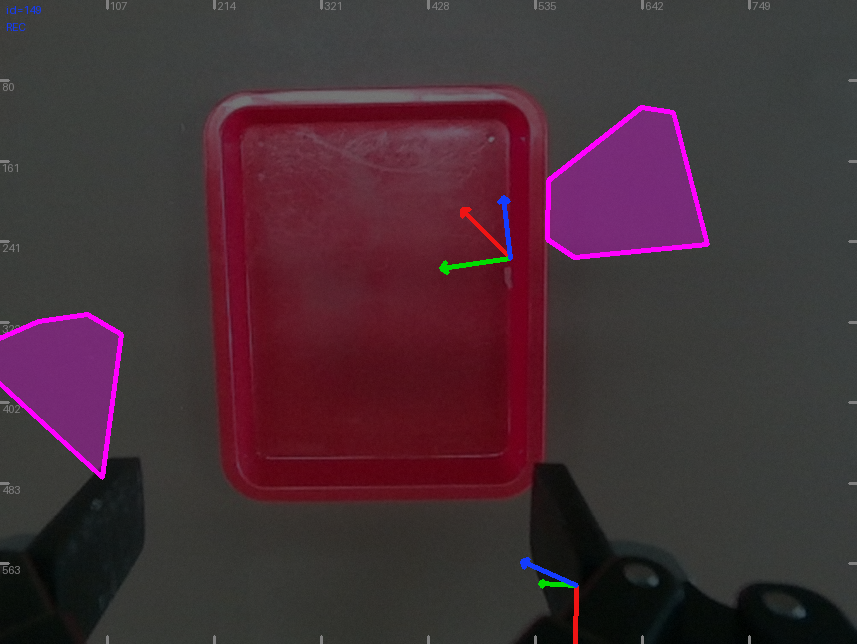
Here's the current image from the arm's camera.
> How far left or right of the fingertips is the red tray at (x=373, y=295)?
right 0.3 centimeters
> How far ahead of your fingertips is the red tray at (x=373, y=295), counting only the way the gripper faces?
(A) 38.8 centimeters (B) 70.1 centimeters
(A)
